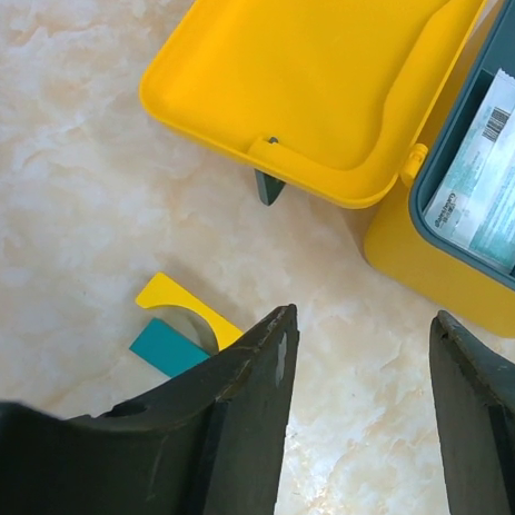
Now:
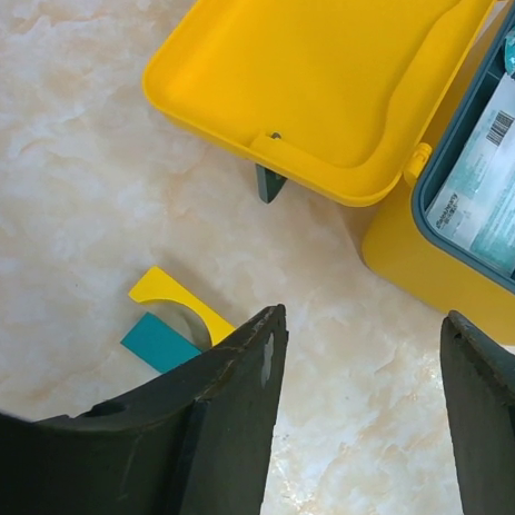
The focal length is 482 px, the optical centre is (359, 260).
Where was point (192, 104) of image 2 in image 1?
[190, 111]
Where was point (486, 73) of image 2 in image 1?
[481, 70]
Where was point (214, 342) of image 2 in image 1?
[222, 344]
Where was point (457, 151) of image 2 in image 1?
[454, 150]
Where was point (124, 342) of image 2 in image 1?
[132, 347]
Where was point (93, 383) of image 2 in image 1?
[105, 388]
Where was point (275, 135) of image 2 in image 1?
[272, 139]
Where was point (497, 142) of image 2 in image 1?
[494, 139]
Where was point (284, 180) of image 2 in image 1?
[283, 184]
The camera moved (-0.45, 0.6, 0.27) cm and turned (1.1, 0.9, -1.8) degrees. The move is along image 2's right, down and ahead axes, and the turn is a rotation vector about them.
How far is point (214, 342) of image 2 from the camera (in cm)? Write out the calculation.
In image 1: (222, 344)
Lens distortion: small
Corrected for the turn = (222, 344) rotated by (-1.1, -0.9, 1.8) degrees = (211, 349)
Parallax in y = 349 - 342 = 7 px, too small to triangulate
Depth by eye ≈ 30.6 cm
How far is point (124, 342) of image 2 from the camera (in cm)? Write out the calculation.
In image 1: (132, 347)
Lens distortion: small
Corrected for the turn = (132, 347) rotated by (-1.1, -0.9, 1.8) degrees = (119, 350)
Parallax in y = 350 - 342 = 8 px, too small to triangulate
Depth by eye ≈ 29.5 cm
